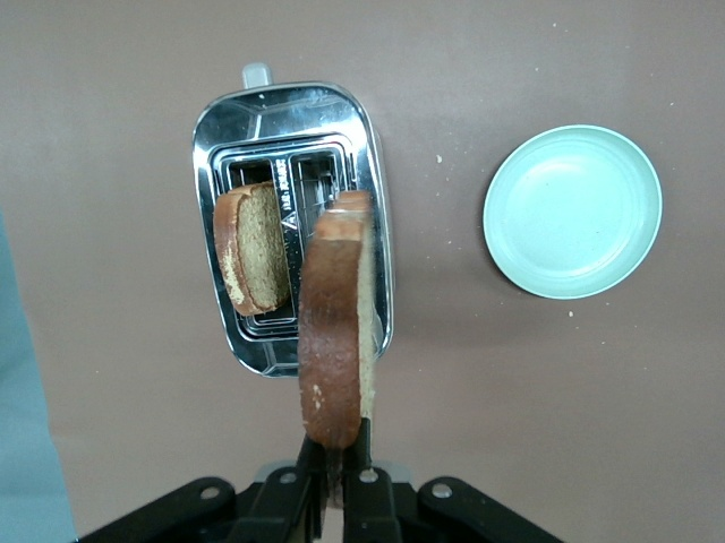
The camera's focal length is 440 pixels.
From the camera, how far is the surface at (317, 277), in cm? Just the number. 13.3
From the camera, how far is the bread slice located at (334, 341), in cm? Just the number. 12.6
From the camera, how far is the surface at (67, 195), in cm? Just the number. 55.7
